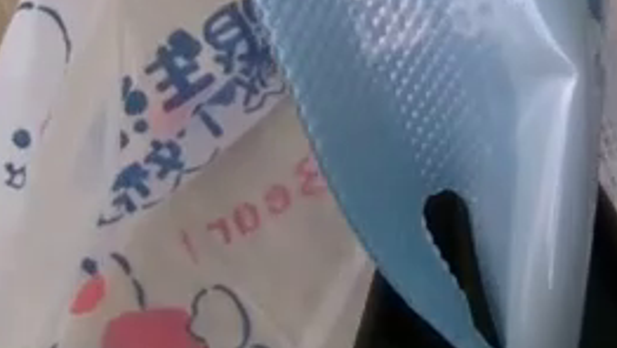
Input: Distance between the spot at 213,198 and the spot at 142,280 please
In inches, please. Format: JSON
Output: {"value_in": 1.6}
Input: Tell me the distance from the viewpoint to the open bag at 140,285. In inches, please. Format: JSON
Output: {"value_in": 12.0}
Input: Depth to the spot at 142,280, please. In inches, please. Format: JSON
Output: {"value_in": 12.0}
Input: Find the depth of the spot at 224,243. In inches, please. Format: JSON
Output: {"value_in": 11.9}
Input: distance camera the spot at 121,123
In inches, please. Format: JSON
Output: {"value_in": 10.9}
